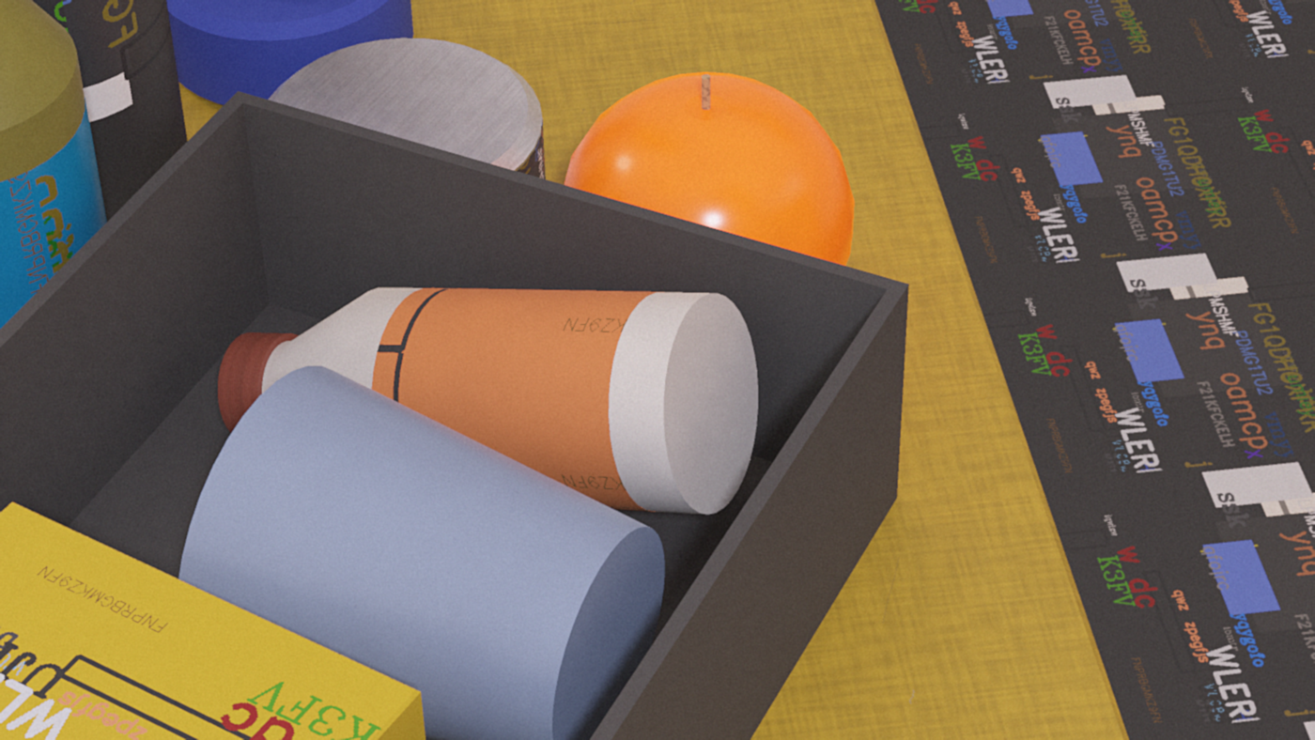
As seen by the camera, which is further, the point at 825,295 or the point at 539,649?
the point at 825,295

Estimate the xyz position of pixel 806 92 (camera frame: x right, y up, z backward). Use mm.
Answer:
(48, 89, -932)

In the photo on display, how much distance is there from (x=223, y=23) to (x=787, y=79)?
18.0 cm

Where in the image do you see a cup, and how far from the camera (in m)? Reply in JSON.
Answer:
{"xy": [427, 561], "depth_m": 0.669}

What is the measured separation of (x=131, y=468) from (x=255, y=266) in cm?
7.4

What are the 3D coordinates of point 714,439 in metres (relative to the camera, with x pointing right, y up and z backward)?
(0.014, -0.017, -0.739)

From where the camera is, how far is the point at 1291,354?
2.270 m

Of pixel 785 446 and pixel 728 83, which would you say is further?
pixel 728 83

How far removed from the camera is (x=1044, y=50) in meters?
2.583

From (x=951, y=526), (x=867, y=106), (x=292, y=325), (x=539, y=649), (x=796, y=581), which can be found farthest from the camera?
(x=867, y=106)

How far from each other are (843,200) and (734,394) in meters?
0.083

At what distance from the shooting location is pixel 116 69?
0.826 metres

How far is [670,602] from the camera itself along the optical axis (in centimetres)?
75.7

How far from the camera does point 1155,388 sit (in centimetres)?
224.2

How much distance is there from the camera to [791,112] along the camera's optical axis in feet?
2.640

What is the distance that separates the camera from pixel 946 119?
8.226ft

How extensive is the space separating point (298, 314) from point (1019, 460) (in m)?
0.213

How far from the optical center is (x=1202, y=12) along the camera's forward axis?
2.624 metres
